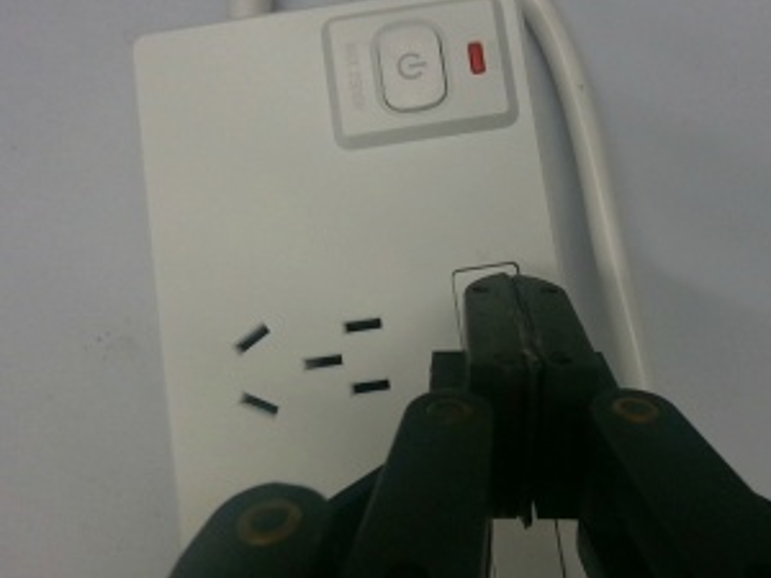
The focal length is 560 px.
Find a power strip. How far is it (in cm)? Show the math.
Location: (348, 186)
Opposite edges: (158, 287), (550, 228)
Size in the image = √((550 - 158)² + (287 - 228)²) = 396 px
True size ≈ 8.3 cm
Distance from the camera = focal length × true size / size in the image = 560 × 8.3 / 396 = 11.7 cm
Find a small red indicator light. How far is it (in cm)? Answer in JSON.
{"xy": [476, 52], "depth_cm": 11.5}
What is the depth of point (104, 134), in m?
0.145
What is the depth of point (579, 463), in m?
0.075
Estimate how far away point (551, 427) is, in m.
0.074
